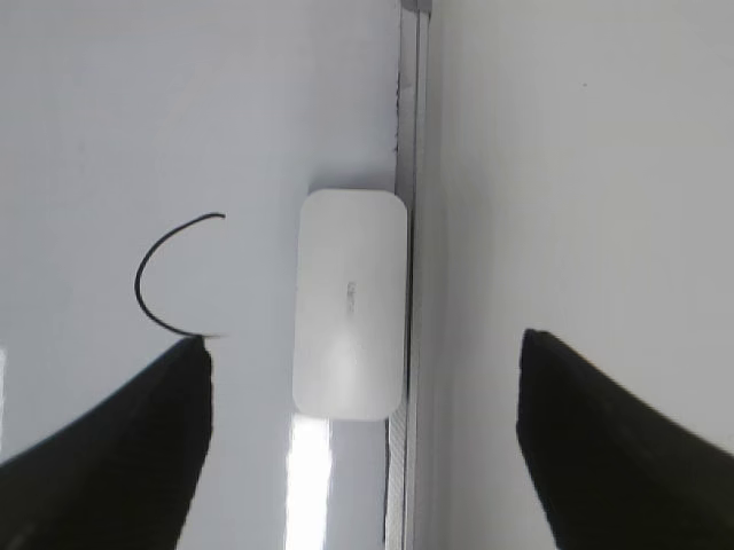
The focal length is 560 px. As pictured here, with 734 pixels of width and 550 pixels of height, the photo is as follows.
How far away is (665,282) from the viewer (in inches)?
13.92

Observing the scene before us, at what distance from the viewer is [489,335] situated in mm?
351

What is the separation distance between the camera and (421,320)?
350 mm

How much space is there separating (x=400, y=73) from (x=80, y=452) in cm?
31.9

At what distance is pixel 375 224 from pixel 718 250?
0.215 metres

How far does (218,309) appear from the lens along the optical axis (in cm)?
34.5

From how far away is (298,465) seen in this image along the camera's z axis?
13.25 inches

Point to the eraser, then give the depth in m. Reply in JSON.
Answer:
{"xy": [352, 303], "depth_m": 0.342}

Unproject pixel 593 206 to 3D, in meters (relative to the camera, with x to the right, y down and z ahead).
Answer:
(0.141, -0.030, 0.357)

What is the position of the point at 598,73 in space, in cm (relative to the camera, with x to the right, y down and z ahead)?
(14.7, -11.6, 36.4)

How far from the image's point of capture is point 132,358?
34.3 centimetres

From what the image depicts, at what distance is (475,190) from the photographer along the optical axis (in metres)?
0.358

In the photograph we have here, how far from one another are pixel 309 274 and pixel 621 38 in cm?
25.1

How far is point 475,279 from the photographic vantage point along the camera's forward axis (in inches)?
13.91

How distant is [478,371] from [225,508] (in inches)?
6.80
